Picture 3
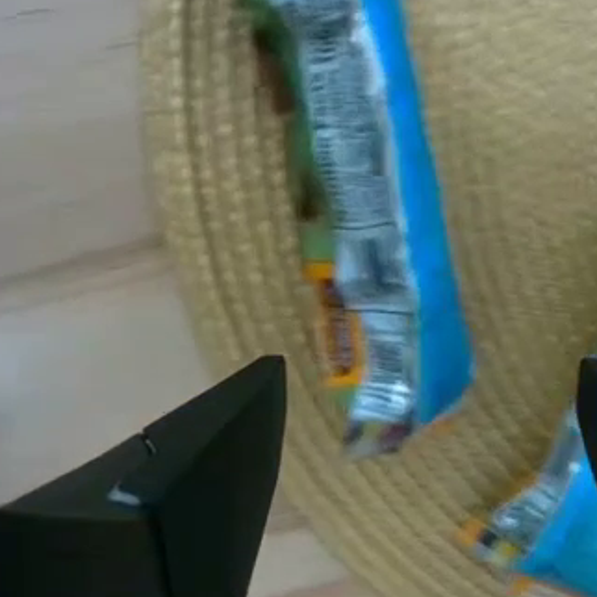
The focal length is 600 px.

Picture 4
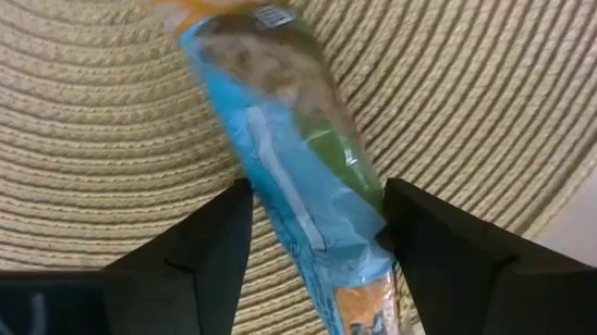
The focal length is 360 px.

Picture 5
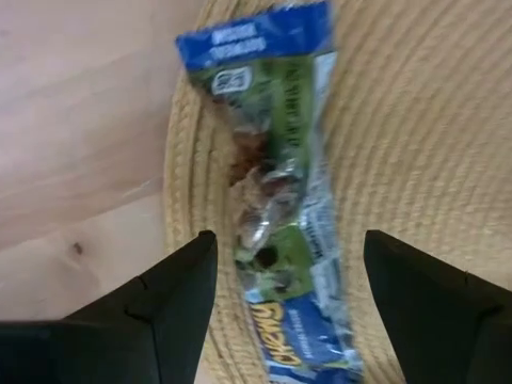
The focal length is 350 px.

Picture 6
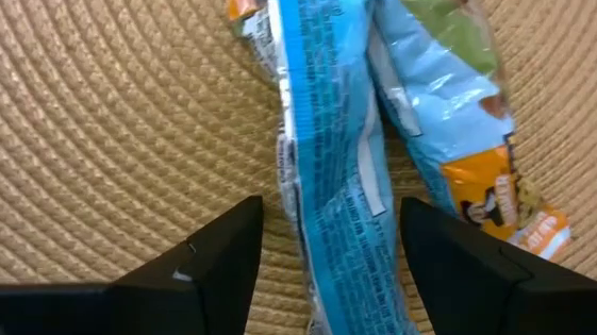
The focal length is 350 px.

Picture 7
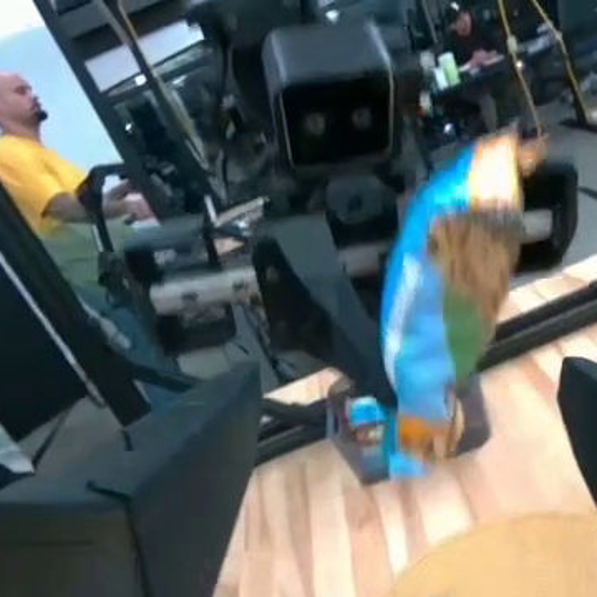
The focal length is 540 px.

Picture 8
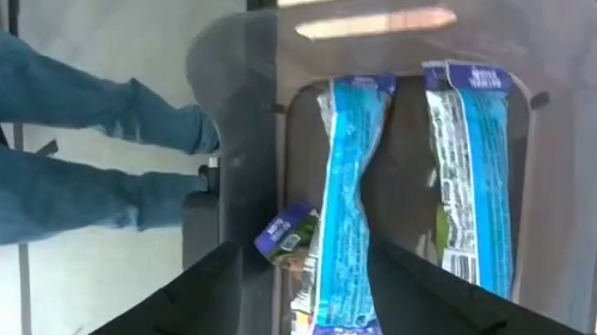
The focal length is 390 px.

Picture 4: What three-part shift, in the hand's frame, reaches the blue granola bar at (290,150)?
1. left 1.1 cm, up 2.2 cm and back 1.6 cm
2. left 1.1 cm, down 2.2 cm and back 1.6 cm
1

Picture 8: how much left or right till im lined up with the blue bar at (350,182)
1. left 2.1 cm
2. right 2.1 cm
2

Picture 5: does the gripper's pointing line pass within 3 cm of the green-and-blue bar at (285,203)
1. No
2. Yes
2

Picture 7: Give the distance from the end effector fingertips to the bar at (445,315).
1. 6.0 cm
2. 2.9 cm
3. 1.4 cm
2

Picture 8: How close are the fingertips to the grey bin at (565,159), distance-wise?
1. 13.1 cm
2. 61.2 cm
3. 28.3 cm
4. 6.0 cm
1

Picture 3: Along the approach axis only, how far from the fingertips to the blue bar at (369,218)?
1.6 cm.

